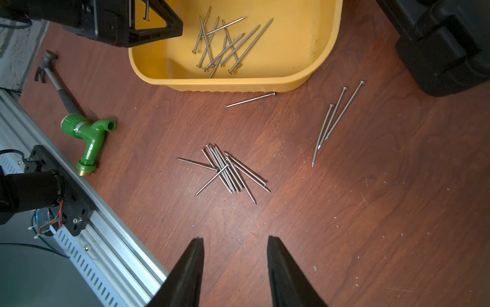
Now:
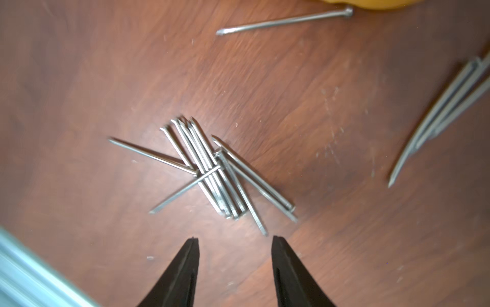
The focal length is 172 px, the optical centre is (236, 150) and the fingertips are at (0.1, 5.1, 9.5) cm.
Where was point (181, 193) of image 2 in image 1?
[209, 182]
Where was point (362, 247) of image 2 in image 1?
[309, 206]
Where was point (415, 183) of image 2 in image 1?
[327, 164]
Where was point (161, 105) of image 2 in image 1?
[201, 139]
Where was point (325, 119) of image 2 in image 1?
[275, 137]
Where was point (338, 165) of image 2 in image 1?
[285, 159]
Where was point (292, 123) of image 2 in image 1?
[260, 141]
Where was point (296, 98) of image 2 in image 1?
[260, 130]
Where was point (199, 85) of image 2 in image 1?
[218, 129]
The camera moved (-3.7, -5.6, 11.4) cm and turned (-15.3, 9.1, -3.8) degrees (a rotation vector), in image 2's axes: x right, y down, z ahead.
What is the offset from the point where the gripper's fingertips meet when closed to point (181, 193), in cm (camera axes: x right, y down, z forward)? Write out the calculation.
Match in image 1: (209, 182)
Lens distortion: small
Corrected for the turn = (209, 182) rotated by (15.3, -9.1, 3.8) degrees = (180, 133)
Disparity in y = 133 - 193 = -60 px
Pixels from centre = 133 - 150 = -17 px
Depth = (focal length * move down - pixels from centre * move ahead) / disparity = (172 * (-5.6) - (-17) * 11.4) / (-60) = (-963.2 - (-193.8)) / (-60) = -769.4 / (-60) = 12.8 cm
Right of the camera: about -4.1 cm
Down from the camera: about 3.0 cm
From the fingertips = (right, down, depth) - fingertips = (-4.1, 3.0, 12.8) - (0.1, 5.1, 9.5) = (-4.2, -2.1, 3.3) cm
Between the fingers? no
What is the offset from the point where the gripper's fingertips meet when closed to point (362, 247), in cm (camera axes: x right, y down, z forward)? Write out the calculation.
Match in image 1: (309, 206)
Lens distortion: small
Corrected for the turn = (309, 206) rotated by (15.3, -9.1, 3.8) degrees = (274, 160)
Disparity in x = 274 - 362 = -88 px
Pixels from centre = 274 - 236 = 38 px
Depth = (focal length * move right - pixels from centre * move ahead) / disparity = (172 * (-3.7) - 38 * 11.4) / (-88) = (-636.4 - 433.2) / (-88) = -1069.6 / (-88) = 12.2 cm
Right of the camera: about 9.0 cm
Down from the camera: about 6.4 cm
From the fingertips = (right, down, depth) - fingertips = (9.0, 6.4, 12.2) - (0.1, 5.1, 9.5) = (8.9, 1.3, 2.7) cm
Between the fingers? no
